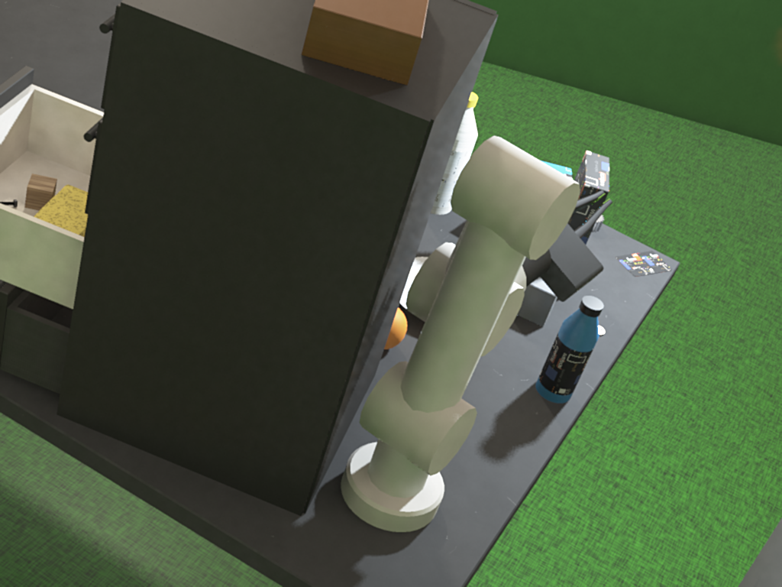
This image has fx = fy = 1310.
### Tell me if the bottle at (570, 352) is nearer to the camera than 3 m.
Yes

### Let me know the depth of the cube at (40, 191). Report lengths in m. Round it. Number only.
1.6

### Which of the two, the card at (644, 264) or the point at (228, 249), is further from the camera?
card at (644, 264)

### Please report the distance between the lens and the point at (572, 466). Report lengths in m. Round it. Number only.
3.2

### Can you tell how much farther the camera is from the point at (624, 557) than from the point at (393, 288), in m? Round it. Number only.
1.4

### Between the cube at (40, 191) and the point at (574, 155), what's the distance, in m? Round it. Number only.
3.0

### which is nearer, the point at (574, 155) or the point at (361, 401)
point at (361, 401)

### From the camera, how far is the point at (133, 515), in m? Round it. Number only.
2.7

